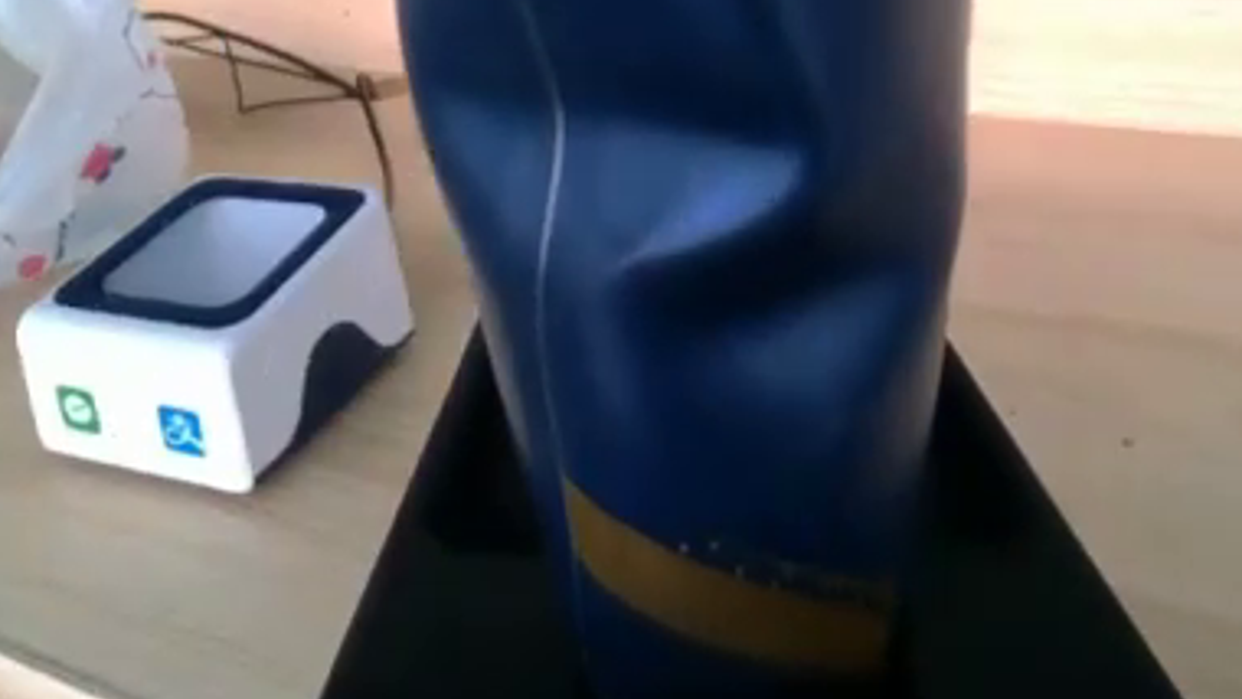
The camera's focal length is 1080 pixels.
If one arm comes in from the left edge of the photo and another from the right, which arm is nearer to the white box seen at (214, 334), right or left?
left
Which way should a virtual pan shift the view, left or right, so that the white box seen at (214, 334) drifts toward the edge?
right
